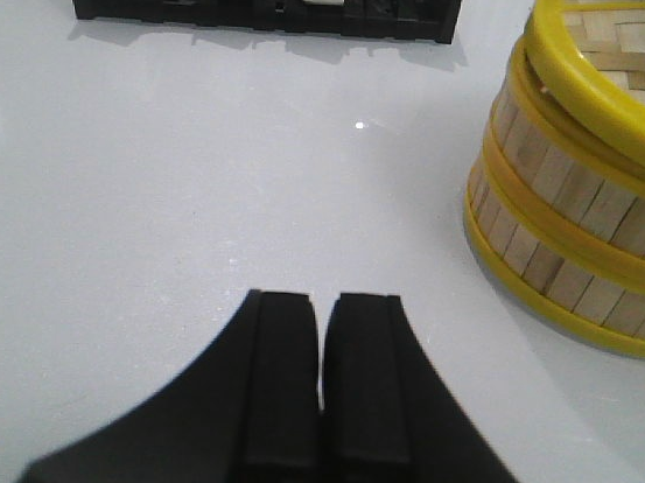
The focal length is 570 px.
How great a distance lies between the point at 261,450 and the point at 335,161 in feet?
1.325

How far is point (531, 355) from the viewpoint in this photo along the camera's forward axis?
35.7 centimetres

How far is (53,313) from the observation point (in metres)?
0.352

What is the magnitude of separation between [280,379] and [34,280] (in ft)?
1.080

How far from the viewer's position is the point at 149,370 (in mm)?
331

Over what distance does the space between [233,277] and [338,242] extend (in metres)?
0.079

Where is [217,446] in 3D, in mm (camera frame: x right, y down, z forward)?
(-13, 25, 72)

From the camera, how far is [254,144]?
47.6 centimetres

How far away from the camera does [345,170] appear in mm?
461

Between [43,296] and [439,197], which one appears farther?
[439,197]

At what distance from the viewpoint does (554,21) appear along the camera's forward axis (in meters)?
0.324

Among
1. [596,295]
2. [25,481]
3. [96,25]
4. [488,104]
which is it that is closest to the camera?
[25,481]

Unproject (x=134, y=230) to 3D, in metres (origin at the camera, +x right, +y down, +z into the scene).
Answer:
(-0.131, -0.008, 0.401)

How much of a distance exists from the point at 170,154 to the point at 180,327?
16.6cm

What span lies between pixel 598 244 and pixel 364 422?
0.279 meters

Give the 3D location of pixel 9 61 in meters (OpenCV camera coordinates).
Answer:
(-0.292, -0.168, 0.529)

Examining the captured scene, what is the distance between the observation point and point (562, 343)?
0.365 m

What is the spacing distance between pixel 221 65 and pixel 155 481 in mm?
531

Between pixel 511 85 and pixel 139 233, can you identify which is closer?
pixel 511 85

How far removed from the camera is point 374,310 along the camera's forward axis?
108 mm

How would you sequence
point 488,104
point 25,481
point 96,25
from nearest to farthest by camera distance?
point 25,481 → point 488,104 → point 96,25

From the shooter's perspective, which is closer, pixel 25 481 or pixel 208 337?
pixel 25 481

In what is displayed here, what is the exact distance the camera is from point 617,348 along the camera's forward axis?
35.8cm
